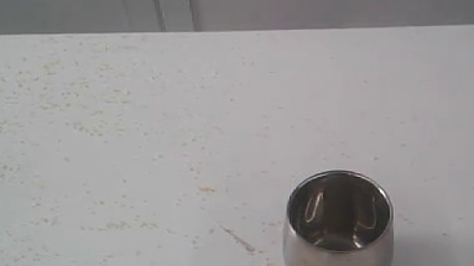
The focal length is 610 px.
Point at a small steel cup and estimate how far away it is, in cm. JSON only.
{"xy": [339, 212], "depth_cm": 45.4}
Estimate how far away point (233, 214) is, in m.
0.503
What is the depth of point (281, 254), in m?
0.473
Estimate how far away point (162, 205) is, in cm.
51.5
